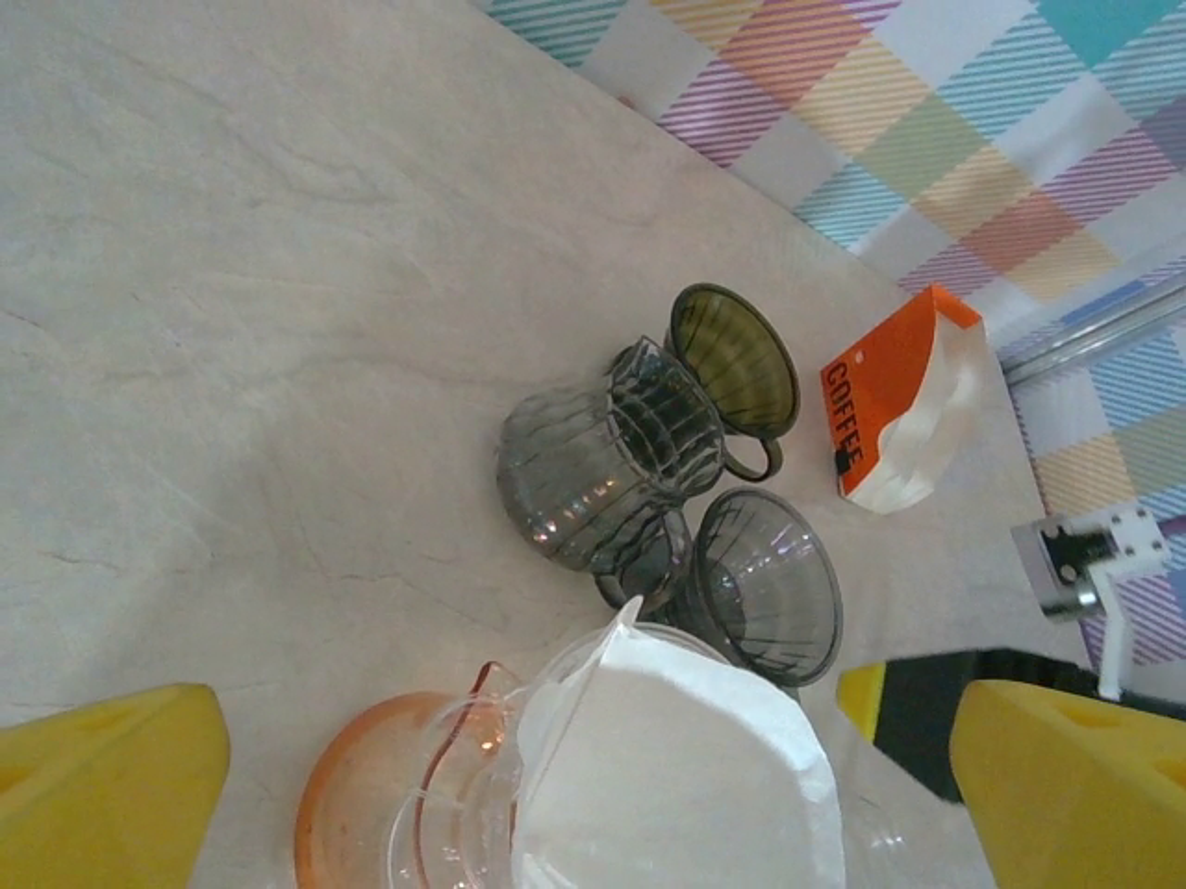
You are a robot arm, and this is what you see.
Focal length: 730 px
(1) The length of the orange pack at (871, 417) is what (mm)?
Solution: Roughly 174 mm.
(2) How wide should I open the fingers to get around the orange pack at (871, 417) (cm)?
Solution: roughly 12.3 cm
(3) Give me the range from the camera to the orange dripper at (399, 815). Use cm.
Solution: About 30.6 cm from the camera.
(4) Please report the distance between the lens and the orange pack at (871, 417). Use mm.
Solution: I'd say 572 mm.
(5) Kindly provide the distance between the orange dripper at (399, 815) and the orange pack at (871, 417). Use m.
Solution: roughly 0.443 m
